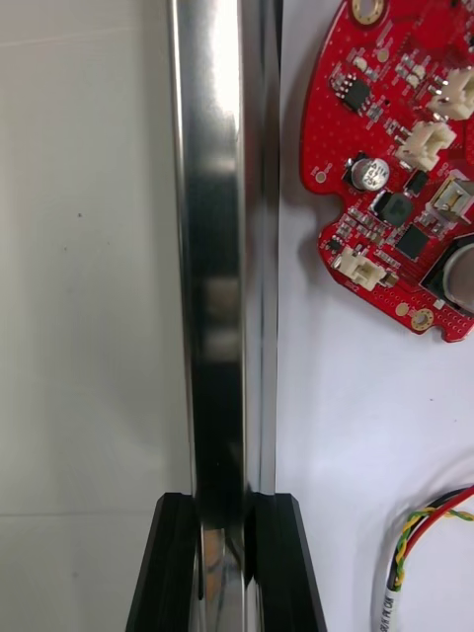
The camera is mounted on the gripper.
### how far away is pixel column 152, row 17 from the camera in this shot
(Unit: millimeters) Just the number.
83

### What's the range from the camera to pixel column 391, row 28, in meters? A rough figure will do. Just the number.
0.07

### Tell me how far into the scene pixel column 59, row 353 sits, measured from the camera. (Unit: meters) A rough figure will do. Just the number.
0.11

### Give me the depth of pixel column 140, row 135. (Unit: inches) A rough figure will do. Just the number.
4

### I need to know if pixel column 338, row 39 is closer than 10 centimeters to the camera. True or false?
true

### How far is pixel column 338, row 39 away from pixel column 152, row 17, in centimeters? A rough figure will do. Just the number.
4

